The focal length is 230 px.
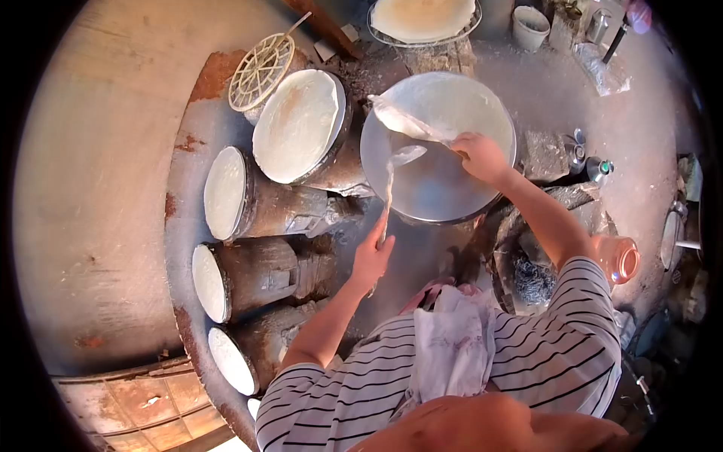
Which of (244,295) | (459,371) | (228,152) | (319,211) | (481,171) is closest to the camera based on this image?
(459,371)

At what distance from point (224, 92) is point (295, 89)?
2.072ft

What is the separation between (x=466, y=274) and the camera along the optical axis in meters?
1.165

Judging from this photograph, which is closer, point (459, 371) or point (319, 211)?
point (459, 371)

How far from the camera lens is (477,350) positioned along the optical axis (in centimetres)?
18.0

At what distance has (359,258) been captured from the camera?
17.28 inches

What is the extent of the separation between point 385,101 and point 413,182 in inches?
9.06

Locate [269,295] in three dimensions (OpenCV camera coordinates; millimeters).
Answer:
(-479, 382, 1043)

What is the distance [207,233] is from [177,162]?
1.484ft

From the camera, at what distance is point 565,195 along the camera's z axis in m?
0.444

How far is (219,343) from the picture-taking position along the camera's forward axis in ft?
2.723

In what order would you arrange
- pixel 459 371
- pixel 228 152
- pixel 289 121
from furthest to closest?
pixel 228 152 > pixel 289 121 > pixel 459 371

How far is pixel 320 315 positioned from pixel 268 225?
0.587 m

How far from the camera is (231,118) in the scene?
3.497 feet

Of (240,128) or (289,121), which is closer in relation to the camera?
(289,121)

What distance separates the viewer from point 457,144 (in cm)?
41.8

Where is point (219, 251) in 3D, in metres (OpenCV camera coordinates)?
(-0.642, 0.142, 0.868)

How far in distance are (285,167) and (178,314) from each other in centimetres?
108.2

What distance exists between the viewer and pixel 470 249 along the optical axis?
3.952ft

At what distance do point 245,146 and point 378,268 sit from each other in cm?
116.6

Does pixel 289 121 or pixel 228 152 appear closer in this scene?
pixel 289 121

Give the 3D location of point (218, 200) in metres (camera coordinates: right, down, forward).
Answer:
(-0.587, -0.072, 0.787)

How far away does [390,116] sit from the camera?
0.514 meters
